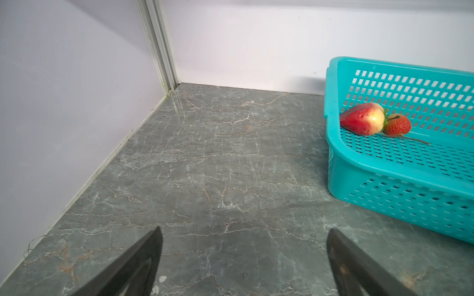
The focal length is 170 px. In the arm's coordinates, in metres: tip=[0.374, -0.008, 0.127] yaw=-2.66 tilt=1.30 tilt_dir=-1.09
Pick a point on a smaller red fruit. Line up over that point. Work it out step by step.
Smaller red fruit: pixel (397, 126)
Where the gripper would land: (238, 287)
Gap right in the image ≈ 0.285 m
Gap up in the image ≈ 0.203 m
Image right, in the arm's axes = (cos(yaw), sin(yaw)) = (cos(-2.66), sin(-2.66)) = (-0.886, -0.463)
Image up, in the arm's axes = (-sin(yaw), cos(yaw)) = (0.463, -0.886)
Move = gap right * image right + gap up * image up = 0.285 * (-0.886, -0.463) + 0.203 * (0.463, -0.886) = (-0.159, -0.312) m
New position = tip + move = (0.374, -0.008) + (-0.159, -0.312) = (0.215, -0.320) m
Length of the move = sqrt((-0.159)^2 + (-0.312)^2) = 0.350 m
Lined up before moving (within 0.02 m)? 0.350 >= 0.02, so no
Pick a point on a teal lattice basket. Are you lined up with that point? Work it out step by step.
Teal lattice basket: pixel (407, 179)
Where the gripper would land: (238, 287)
Gap right in the image ≈ 0.136 m
Gap up in the image ≈ 0.045 m
Image right, in the arm's axes = (cos(yaw), sin(yaw)) = (cos(-2.66), sin(-2.66)) = (-0.886, -0.463)
Image up, in the arm's axes = (-sin(yaw), cos(yaw)) = (0.463, -0.886)
Move = gap right * image right + gap up * image up = 0.136 * (-0.886, -0.463) + 0.045 * (0.463, -0.886) = (-0.100, -0.103) m
New position = tip + move = (0.374, -0.008) + (-0.100, -0.103) = (0.274, -0.111) m
Length of the move = sqrt((-0.100)^2 + (-0.103)^2) = 0.144 m
Lined up (within 0.02 m)? 0.144 >= 0.02, so no
